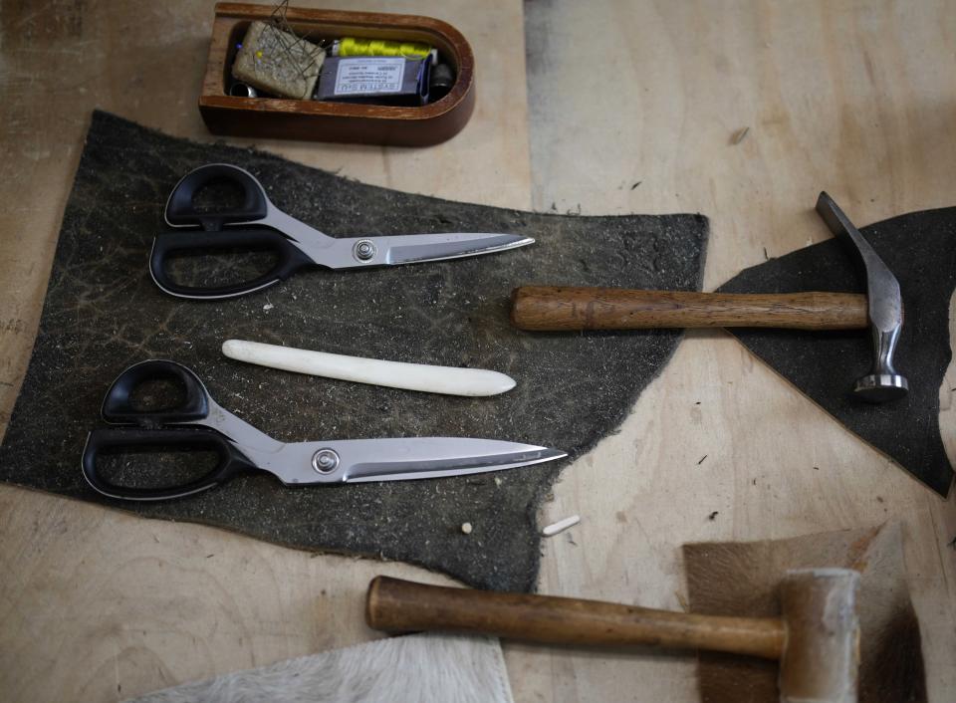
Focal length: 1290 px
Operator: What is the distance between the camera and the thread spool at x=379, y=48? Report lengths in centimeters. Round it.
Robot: 88
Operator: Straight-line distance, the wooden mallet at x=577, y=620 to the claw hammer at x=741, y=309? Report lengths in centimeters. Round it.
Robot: 23
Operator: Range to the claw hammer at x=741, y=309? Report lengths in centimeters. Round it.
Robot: 82
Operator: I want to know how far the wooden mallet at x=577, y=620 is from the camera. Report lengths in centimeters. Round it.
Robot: 74
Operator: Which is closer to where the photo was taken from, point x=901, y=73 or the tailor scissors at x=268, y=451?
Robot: tailor scissors at x=268, y=451
